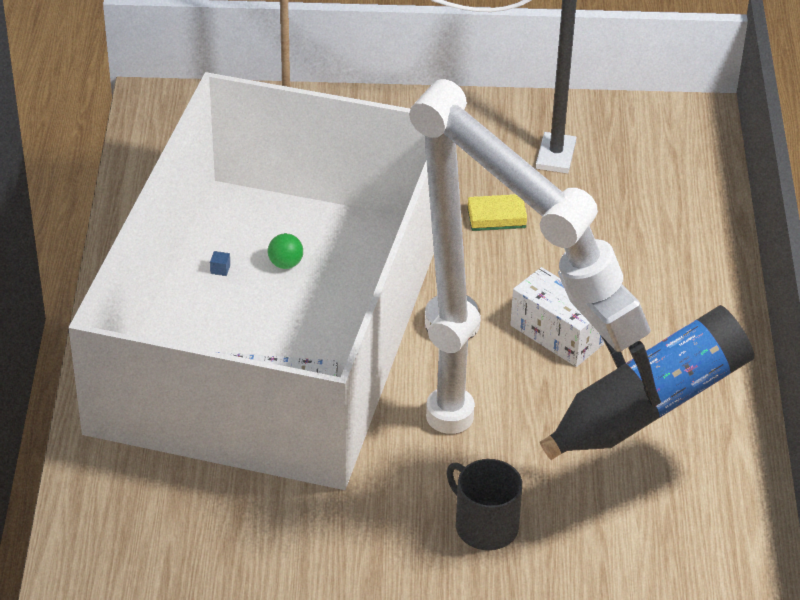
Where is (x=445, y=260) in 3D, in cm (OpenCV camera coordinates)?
(6.2, -5.4, 296.0)

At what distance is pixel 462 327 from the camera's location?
3.038m

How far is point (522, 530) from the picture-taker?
3044 mm

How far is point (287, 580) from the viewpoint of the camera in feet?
9.750

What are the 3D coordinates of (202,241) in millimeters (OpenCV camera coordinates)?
(-316, -94, 3463)

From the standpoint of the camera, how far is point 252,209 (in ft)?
11.552

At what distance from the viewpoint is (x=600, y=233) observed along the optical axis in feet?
11.476

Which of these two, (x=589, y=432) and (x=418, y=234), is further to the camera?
(x=418, y=234)

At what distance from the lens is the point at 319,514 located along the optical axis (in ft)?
10.034

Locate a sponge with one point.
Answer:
[496, 212]

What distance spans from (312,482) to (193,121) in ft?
2.108

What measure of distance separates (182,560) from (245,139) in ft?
2.613

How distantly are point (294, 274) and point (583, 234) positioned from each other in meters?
0.773

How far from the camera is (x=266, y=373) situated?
9.734 ft

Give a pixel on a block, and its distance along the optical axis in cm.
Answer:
(220, 263), 338.8 cm

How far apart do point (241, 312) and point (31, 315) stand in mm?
834

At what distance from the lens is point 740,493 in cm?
310.0

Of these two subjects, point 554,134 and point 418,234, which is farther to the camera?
point 554,134

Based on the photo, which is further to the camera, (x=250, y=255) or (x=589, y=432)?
(x=250, y=255)
